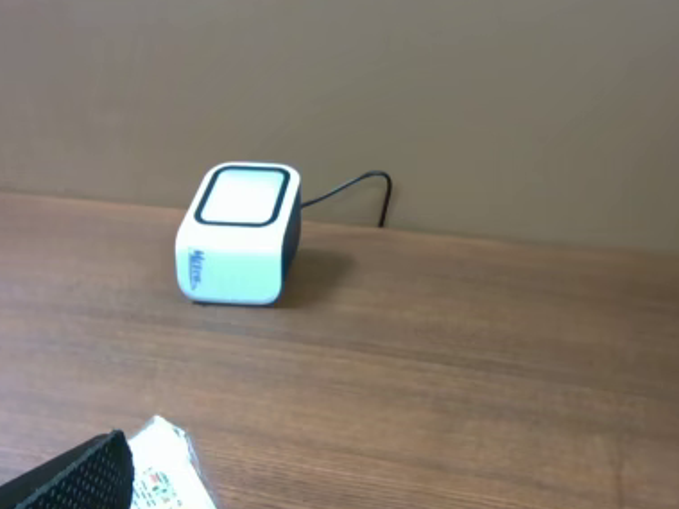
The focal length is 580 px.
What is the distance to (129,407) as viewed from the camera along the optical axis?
394 mm

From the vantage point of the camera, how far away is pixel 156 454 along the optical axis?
0.23 m

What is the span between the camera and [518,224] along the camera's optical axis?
0.60 metres

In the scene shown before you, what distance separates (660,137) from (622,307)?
0.18 m

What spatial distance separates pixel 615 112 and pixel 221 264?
39.0 centimetres

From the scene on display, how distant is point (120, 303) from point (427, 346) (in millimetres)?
261

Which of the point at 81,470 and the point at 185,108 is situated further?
the point at 185,108

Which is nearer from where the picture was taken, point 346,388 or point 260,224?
point 346,388

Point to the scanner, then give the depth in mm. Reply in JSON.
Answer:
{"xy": [240, 233], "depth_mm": 490}

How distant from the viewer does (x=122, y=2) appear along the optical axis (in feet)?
2.03

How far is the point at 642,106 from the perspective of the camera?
520mm

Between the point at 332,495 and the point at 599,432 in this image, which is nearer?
the point at 332,495

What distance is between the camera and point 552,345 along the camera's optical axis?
0.44m

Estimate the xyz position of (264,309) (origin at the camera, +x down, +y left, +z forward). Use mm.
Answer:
(45, 61, 497)

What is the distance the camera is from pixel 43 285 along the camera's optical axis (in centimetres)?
54.3

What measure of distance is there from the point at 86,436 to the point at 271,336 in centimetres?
14.2

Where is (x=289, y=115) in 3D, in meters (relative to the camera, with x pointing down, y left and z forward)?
(-0.146, 0.051, 0.622)

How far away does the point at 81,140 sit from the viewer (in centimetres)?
70.6
